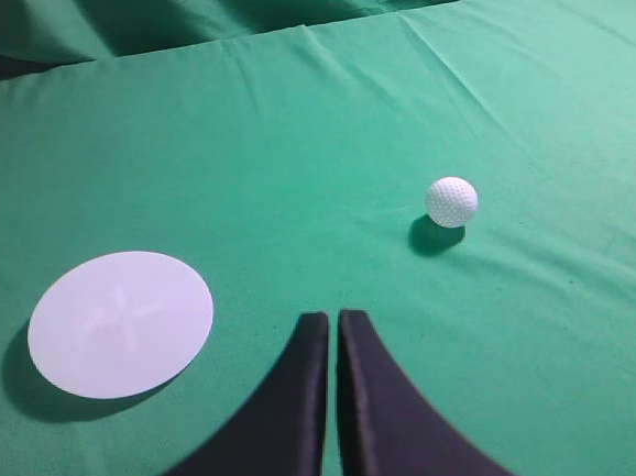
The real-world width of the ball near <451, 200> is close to 1.5 inches.
